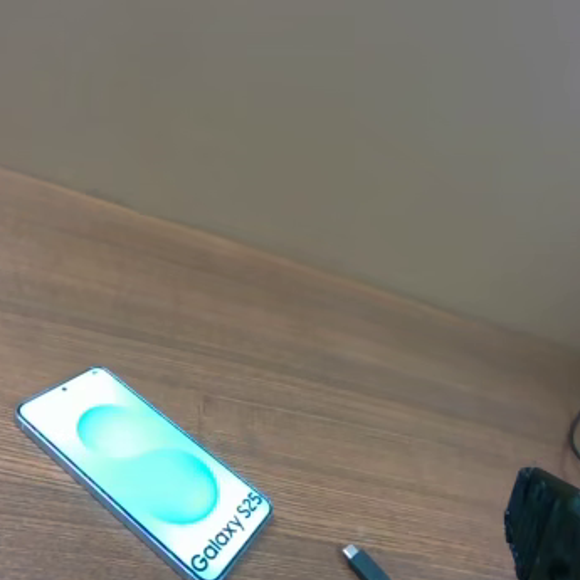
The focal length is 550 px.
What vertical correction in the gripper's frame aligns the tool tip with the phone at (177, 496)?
down by 6.2 inches
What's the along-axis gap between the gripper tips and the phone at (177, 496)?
6.0 inches
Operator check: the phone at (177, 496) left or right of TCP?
left
